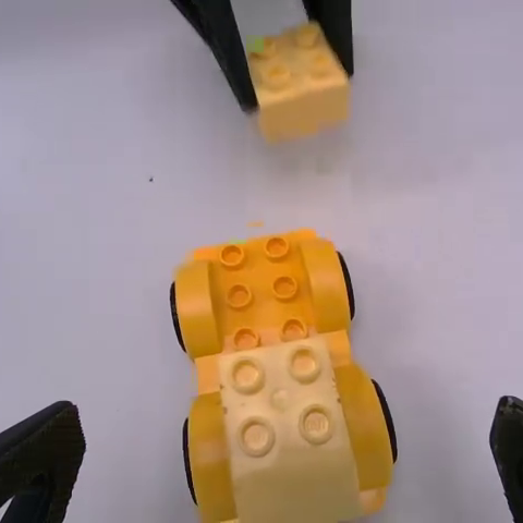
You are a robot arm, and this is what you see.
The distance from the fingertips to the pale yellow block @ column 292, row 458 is 2 cm.
